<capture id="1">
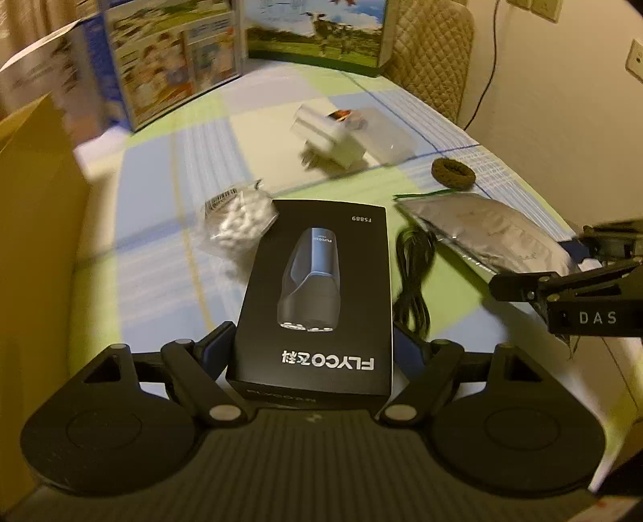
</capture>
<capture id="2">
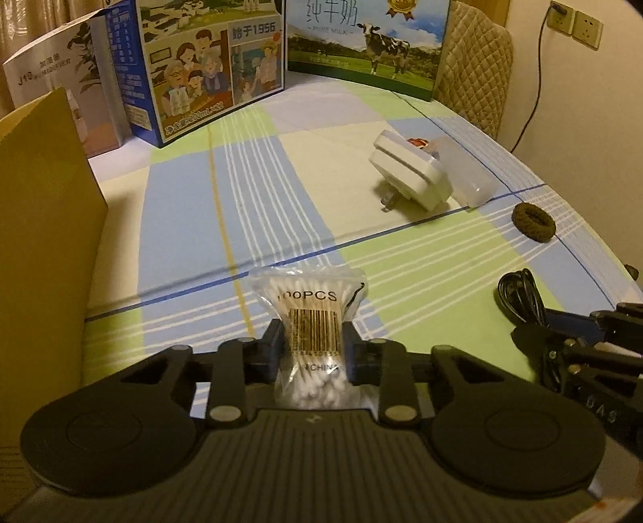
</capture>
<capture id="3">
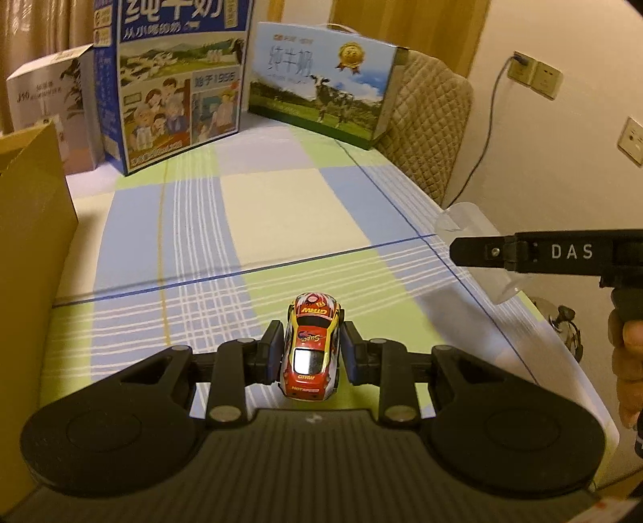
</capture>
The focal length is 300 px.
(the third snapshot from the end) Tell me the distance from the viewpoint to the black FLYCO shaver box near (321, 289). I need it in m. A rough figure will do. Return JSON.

{"value_m": 0.14}

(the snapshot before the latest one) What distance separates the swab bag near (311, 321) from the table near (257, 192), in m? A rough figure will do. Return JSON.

{"value_m": 0.15}

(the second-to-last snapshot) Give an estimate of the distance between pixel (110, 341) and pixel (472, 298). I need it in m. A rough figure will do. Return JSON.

{"value_m": 0.25}

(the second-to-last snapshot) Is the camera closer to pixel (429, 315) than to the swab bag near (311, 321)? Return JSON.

{"value": false}

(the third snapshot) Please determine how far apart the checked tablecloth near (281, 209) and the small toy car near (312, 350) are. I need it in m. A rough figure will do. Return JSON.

{"value_m": 0.24}

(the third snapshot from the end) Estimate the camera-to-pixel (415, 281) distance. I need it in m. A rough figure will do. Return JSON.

{"value_m": 0.21}

